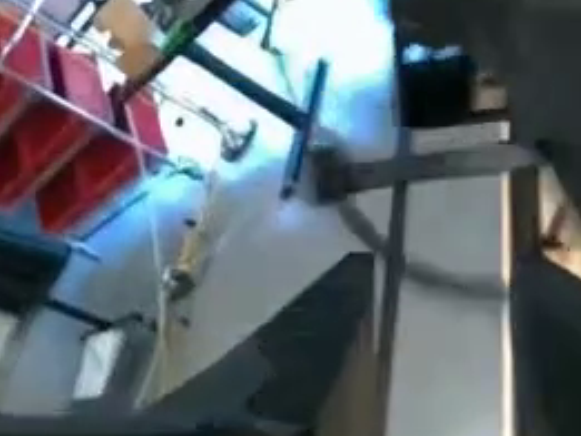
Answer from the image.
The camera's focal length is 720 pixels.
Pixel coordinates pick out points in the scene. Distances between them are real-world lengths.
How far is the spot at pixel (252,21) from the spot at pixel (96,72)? ~0.98 m
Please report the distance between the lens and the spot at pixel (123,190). 4.08 m or so.
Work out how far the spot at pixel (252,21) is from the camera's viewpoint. That's 4.23 m.
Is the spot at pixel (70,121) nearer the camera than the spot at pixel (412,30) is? No.
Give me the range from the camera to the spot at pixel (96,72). Maybe 3.78 m.
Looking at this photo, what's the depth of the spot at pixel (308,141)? Depth: 3.18 m.
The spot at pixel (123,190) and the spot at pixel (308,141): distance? 1.34 m
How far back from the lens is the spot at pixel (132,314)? 3.66 m from the camera.
